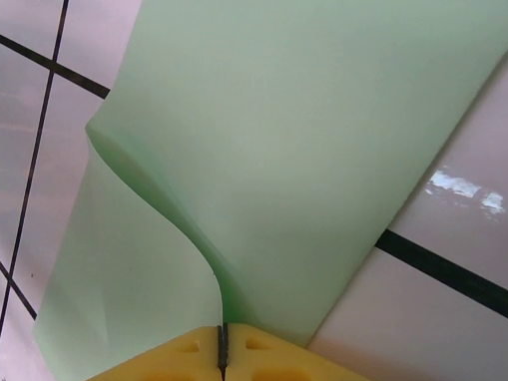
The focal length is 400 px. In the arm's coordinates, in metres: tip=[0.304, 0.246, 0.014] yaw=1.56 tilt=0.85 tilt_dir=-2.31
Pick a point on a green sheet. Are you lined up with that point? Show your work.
Green sheet: pixel (287, 95)
Spot straight below the gripper: (236, 344)
Gap right in the picture ≈ 0.018 m
Gap up in the picture ≈ 0.057 m
Picture right, in the arm's axes = (cos(yaw), sin(yaw)) = (cos(1.56), sin(1.56)) = (0.011, 1.000)
Picture up, in the arm's axes = (-sin(yaw), cos(yaw)) = (-1.000, 0.011)
Move = gap right × picture right + gap up × picture up = 0.018 × (0.011, 1.000) + 0.057 × (-1.000, 0.011) = (-0.057, 0.019) m
Goal = tip + move = (0.304, 0.246) + (-0.057, 0.019) = (0.247, 0.265) m
Distance to move = √((-0.057)² + 0.019²) = 0.060 m
Lined up (within 0.02 m)? 0.060 ≥ 0.02, so no
